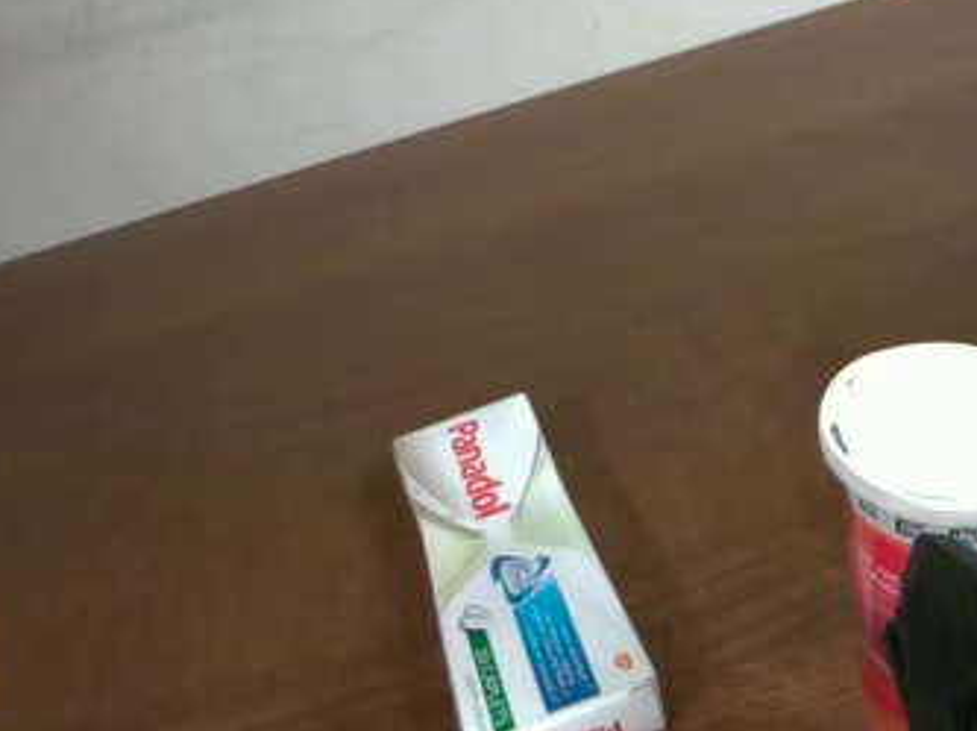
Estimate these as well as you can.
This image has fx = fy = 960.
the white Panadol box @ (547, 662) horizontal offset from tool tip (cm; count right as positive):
+3
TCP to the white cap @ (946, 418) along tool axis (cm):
5
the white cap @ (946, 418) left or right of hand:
right
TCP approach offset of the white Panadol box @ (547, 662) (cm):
10
